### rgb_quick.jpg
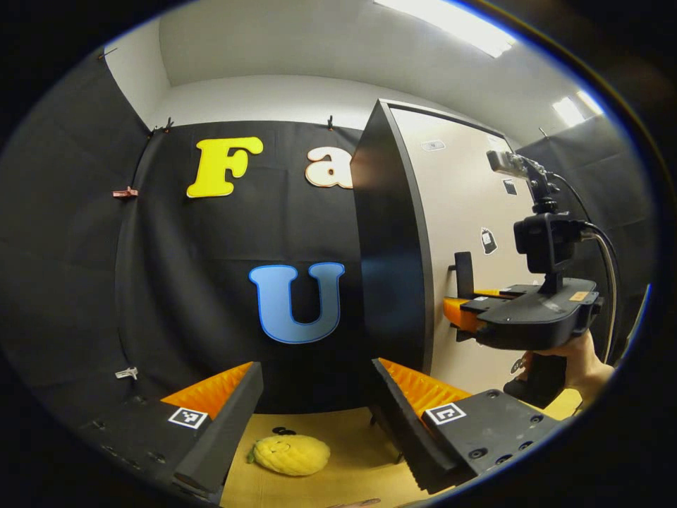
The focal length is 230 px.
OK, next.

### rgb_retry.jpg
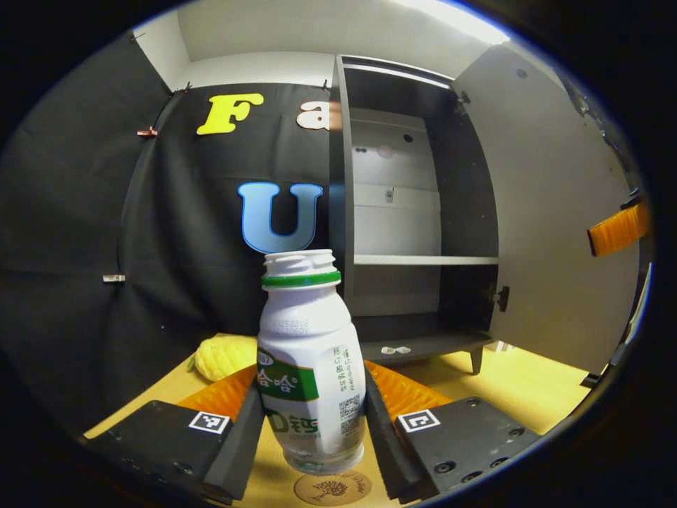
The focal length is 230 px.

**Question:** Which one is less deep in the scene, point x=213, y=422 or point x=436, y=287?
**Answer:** Point x=213, y=422.

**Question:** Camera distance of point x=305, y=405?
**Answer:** 8.0 cm.

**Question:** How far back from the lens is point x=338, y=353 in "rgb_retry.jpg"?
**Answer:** 9.1 cm.

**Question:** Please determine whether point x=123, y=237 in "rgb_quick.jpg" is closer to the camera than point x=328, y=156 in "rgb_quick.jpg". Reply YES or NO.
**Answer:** YES.

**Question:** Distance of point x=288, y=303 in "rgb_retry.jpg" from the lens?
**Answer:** 9.5 cm.

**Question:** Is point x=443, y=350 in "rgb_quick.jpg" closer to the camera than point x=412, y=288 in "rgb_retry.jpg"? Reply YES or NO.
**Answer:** YES.

